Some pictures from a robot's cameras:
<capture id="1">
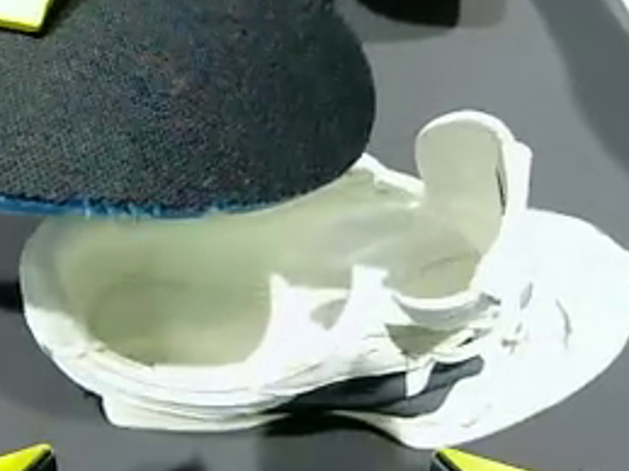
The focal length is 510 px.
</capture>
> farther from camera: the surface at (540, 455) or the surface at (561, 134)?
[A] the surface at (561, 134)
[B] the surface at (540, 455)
[A]
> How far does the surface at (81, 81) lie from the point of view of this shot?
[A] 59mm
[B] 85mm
[B]
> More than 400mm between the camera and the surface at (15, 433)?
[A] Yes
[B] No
[B]
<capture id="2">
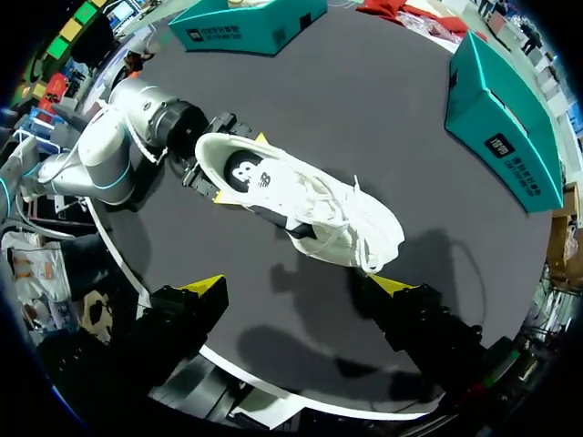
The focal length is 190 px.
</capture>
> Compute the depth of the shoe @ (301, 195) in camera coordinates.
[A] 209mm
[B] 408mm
[A]
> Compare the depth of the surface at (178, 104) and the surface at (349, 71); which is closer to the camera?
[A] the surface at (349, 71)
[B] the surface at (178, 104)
[B]
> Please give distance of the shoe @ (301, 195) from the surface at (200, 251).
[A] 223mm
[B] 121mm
[A]
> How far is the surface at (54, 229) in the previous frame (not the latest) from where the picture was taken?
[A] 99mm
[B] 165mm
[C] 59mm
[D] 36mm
[B]
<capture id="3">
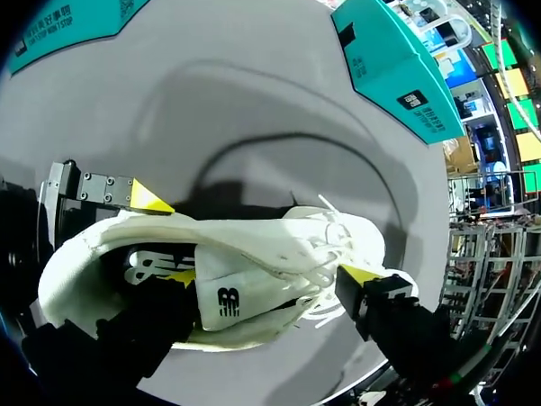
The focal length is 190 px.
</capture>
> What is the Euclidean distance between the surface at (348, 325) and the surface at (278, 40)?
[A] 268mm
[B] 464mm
[B]
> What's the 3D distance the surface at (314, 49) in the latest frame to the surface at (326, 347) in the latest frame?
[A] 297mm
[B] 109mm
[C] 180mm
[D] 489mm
[D]
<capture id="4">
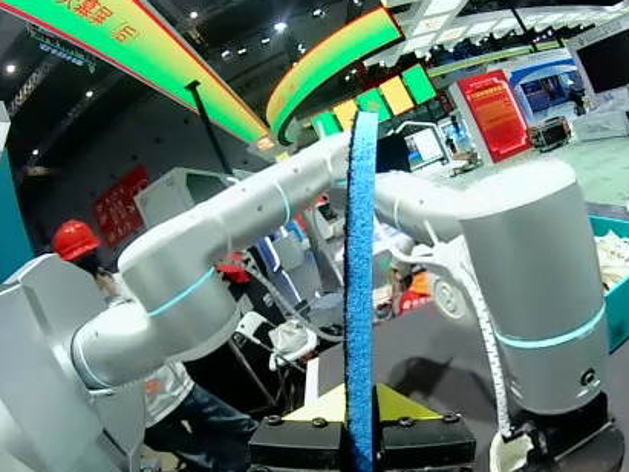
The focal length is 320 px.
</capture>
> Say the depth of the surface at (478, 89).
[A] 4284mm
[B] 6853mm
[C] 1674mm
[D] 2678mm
[B]
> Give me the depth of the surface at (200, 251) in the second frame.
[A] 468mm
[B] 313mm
[B]
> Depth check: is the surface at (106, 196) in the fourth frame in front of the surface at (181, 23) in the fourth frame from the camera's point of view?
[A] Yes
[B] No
[B]
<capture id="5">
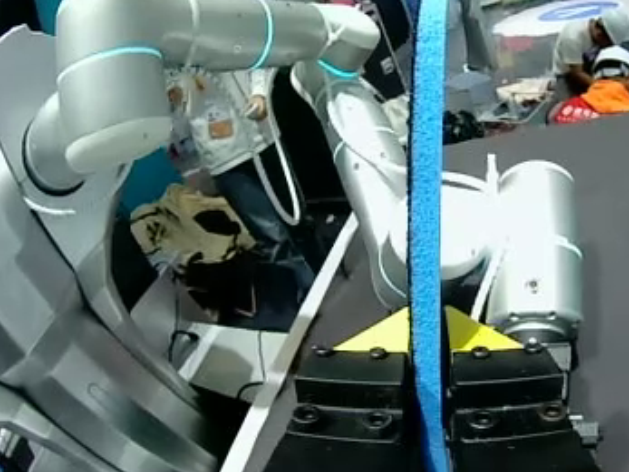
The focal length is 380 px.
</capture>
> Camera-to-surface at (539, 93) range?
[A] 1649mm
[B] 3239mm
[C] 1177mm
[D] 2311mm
[D]
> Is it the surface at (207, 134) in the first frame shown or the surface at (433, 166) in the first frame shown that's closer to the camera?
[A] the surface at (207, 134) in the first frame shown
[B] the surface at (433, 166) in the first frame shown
[A]
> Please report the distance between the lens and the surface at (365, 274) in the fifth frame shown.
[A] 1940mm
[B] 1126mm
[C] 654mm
[C]
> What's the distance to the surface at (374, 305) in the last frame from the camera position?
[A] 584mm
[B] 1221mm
[A]
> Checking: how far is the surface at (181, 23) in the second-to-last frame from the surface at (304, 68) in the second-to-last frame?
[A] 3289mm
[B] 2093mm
[A]
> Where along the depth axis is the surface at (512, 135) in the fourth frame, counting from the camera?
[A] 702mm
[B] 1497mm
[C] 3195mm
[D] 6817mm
[D]
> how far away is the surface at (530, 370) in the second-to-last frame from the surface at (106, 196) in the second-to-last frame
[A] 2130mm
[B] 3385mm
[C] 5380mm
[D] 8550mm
[D]
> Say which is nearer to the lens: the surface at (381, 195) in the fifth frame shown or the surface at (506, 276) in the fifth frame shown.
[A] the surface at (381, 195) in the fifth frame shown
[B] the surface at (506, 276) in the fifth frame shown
[B]
